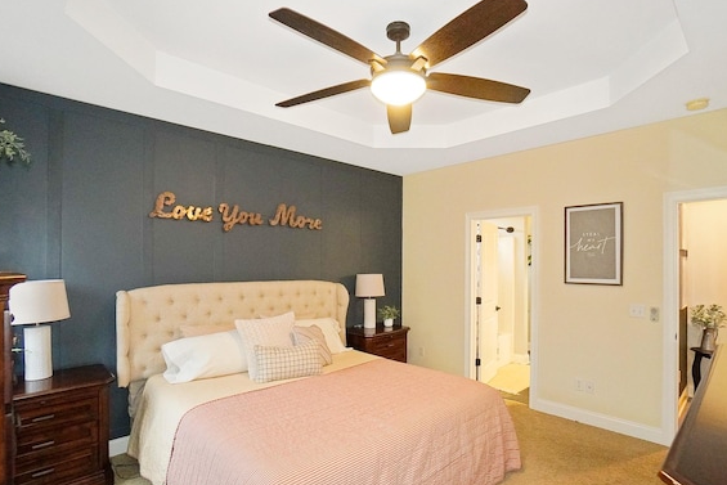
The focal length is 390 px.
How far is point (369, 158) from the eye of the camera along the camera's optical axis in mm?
4446

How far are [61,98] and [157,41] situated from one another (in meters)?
0.93

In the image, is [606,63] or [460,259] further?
[460,259]

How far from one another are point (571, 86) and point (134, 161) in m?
3.51

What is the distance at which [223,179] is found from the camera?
3625 mm

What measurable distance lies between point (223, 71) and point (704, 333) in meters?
4.90

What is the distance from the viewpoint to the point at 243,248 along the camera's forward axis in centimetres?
377

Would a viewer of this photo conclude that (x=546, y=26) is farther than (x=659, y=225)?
No

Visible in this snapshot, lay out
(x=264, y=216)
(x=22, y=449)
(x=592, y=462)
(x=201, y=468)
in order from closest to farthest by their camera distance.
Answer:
1. (x=201, y=468)
2. (x=22, y=449)
3. (x=592, y=462)
4. (x=264, y=216)

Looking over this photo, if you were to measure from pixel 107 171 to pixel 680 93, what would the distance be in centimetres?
414

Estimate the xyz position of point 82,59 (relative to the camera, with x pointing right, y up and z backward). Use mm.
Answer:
(-1616, 1056, -2301)

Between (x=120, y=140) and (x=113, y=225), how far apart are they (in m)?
0.66

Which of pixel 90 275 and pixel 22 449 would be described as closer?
pixel 22 449

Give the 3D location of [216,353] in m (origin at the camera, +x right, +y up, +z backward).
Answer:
(-1.05, -0.80, -2.87)

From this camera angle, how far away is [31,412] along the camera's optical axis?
234cm

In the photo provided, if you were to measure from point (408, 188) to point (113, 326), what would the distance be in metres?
3.60

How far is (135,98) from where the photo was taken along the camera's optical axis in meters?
2.84

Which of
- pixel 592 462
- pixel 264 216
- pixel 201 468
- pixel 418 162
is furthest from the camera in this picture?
pixel 418 162

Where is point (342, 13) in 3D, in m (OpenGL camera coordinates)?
(-0.11, 1.28, -2.19)

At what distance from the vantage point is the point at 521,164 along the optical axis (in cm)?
407

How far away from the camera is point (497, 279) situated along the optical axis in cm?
547

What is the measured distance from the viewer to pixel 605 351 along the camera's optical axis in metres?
3.49

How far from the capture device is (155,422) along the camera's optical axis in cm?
247
